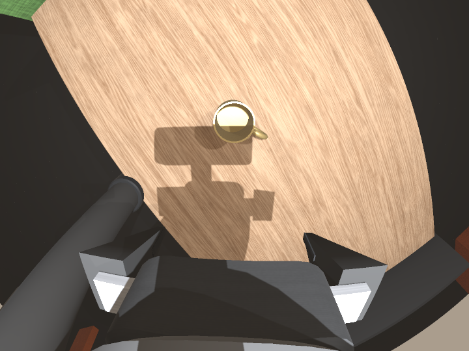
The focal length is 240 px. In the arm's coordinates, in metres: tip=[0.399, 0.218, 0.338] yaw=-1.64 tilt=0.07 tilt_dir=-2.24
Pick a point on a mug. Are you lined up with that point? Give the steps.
Mug: at (236, 122)
Where the gripper would land: (227, 127)
Error right in the picture ≈ 0.016 m
Error up in the picture ≈ 0.010 m
Picture right, in the arm's axes = (cos(yaw), sin(yaw)) = (cos(-1.64), sin(-1.64)) = (-0.069, -0.998)
Picture up, in the arm's axes = (-sin(yaw), cos(yaw)) = (0.998, -0.069)
Move = error right * picture right + error up * picture up = 0.016 * (-0.069, -0.998) + 0.010 * (0.998, -0.069) = (0.009, -0.017) m
New position = tip + move = (0.399, 0.218) + (0.009, -0.017) = (0.408, 0.201) m
Length of the move = sqrt(0.009^2 + (-0.017)^2) = 0.019 m
Lined up (within 0.02 m)? 0.019 < 0.02, so yes
